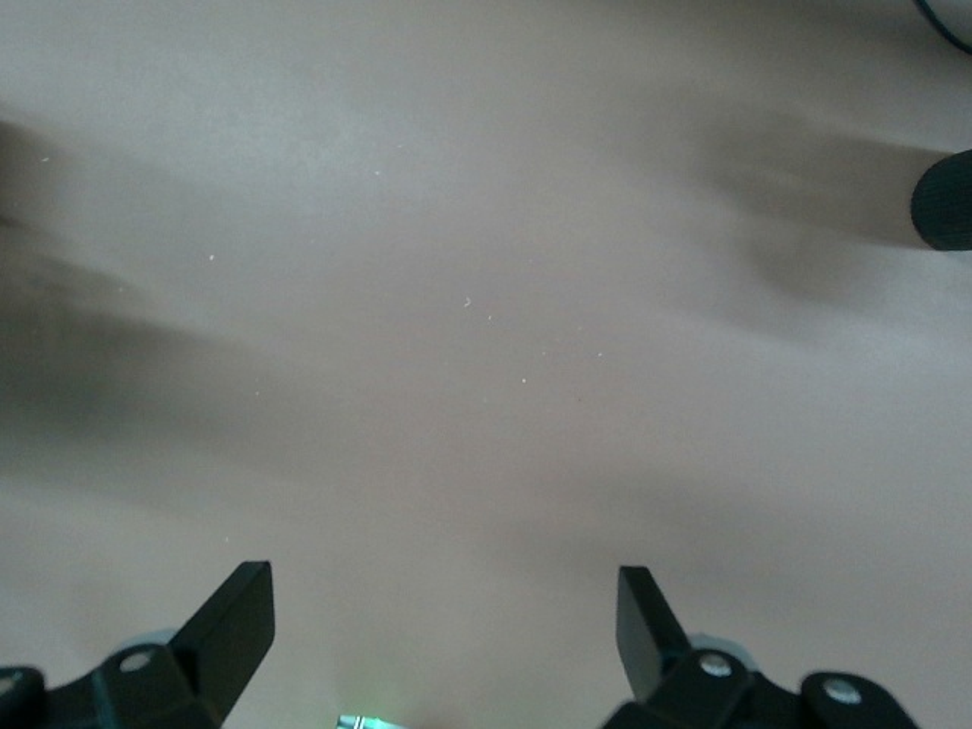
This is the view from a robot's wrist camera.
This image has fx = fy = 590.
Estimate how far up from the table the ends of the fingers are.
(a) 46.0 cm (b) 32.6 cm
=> (a)
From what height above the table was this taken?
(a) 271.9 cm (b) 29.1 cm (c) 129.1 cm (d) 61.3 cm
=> (d)
